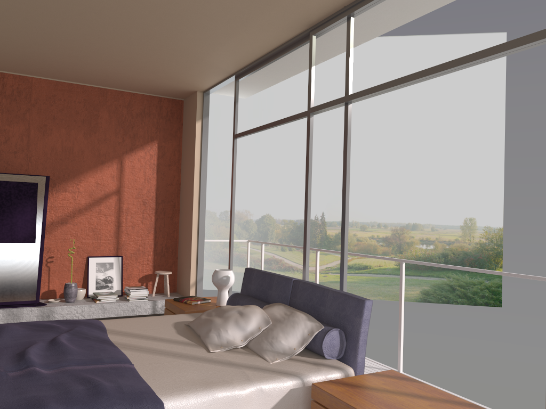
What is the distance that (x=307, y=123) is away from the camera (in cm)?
428

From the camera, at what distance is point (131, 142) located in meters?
6.71

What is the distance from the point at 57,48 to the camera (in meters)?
5.05

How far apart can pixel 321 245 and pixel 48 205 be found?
17.8 meters

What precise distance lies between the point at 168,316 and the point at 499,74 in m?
22.3

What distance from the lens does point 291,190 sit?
23425mm

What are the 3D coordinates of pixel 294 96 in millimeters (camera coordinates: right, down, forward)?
(1049, -5405, 23553)

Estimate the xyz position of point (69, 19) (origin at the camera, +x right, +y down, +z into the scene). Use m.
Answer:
(-1.84, -1.67, 4.29)

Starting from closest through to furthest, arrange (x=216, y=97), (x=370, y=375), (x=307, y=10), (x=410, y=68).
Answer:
(x=370, y=375)
(x=307, y=10)
(x=410, y=68)
(x=216, y=97)

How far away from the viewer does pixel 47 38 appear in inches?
188

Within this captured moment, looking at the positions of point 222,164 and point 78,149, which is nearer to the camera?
point 78,149

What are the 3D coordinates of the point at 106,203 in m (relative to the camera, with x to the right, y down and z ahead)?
(-2.30, -0.01, 6.54)

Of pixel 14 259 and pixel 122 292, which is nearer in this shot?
pixel 14 259

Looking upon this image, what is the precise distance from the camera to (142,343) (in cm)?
311

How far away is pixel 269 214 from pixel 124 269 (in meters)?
17.0

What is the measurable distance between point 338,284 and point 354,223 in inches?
119

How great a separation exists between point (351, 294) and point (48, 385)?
1781 mm

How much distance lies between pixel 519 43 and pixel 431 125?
68.8 feet

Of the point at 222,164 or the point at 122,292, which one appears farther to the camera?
the point at 222,164

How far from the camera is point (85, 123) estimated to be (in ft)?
21.0

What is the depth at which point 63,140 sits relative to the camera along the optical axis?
20.6 ft

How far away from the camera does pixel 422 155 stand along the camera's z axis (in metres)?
22.4

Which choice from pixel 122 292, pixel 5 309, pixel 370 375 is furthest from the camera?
pixel 122 292
